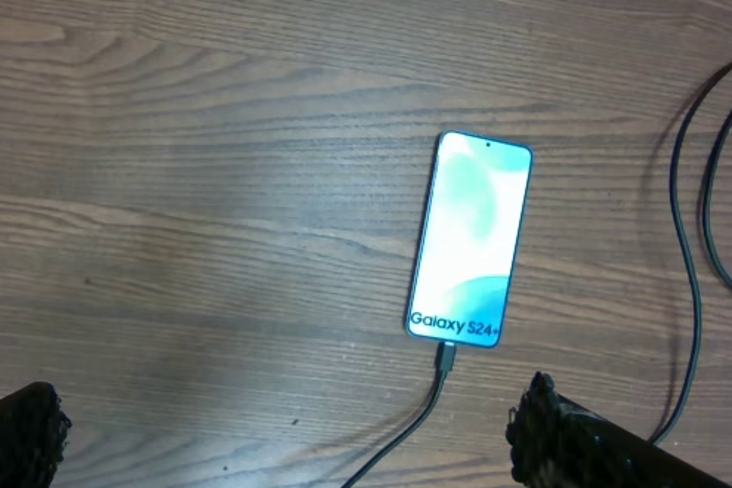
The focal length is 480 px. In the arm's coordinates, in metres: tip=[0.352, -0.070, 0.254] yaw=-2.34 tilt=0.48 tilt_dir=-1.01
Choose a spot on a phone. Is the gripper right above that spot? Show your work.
Phone: at (481, 164)
Spot straight below the gripper: (251, 288)
Gap right in the picture ≈ 0.172 m
Gap up in the picture ≈ 0.094 m
Picture right, in the arm's axes = (cos(yaw), sin(yaw)) = (cos(-2.34), sin(-2.34)) = (-0.696, -0.718)
Picture up, in the arm's axes = (-sin(yaw), cos(yaw)) = (0.718, -0.696)
Move = gap right · picture right + gap up · picture up = 0.172 · (-0.696, -0.718) + 0.094 · (0.718, -0.696) = (-0.052, -0.189) m
Target = tip + move = (0.352, -0.070) + (-0.052, -0.189) = (0.300, -0.259) m
Distance to move = √((-0.052)² + (-0.189)²) = 0.196 m
Lined up (within 0.02 m)? 0.196 ≥ 0.02, so no
